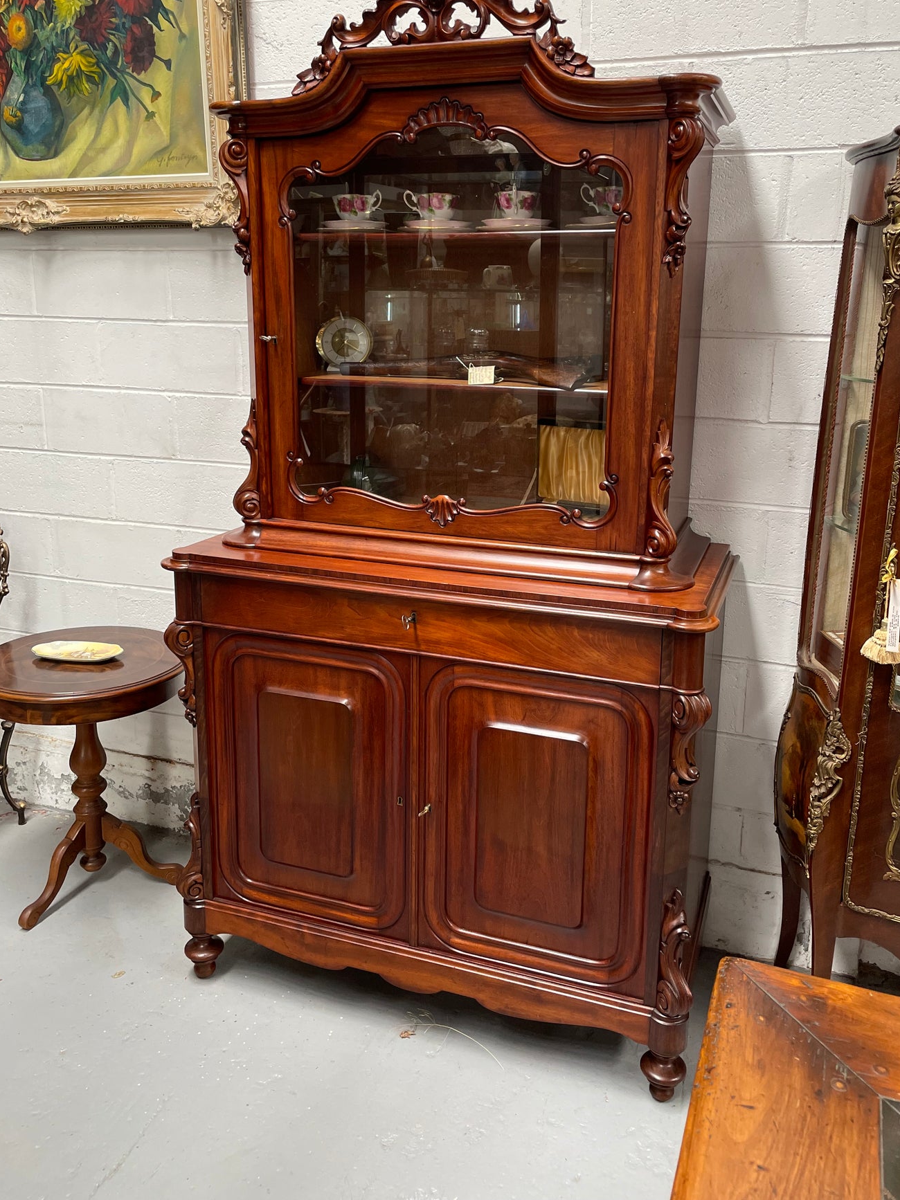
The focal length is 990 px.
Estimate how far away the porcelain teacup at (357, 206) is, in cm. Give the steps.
Opposite edges: (333, 203), (381, 199)
Real size ≈ 9.7 cm
Size in pixels = √((381 - 333)² + (203 - 199)²) = 48 px
Distance = focal length × real size / size in pixels = 990 × 9.7 / 48 = 200.1 cm
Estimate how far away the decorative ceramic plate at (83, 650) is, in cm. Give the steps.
Opposite edges: (31, 650), (123, 650)
Real size ≈ 23.9 cm
Size in pixels = 123 - 31 = 92 px
Distance = focal length × real size / size in pixels = 990 × 23.9 / 92 = 257.2 cm
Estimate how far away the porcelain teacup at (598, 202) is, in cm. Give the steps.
Opposite edges: (579, 192), (622, 192)
Real size ≈ 7.7 cm
Size in pixels = 622 - 579 = 43 px
Distance = focal length × real size / size in pixels = 990 × 7.7 / 43 = 177.3 cm
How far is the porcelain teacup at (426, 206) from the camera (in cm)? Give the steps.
Opposite edges: (403, 195), (456, 197)
Real size ≈ 10.6 cm
Size in pixels = √((456 - 403)² + (197 - 195)²) = 53 px
Distance = focal length × real size / size in pixels = 990 × 10.6 / 53 = 198.0 cm
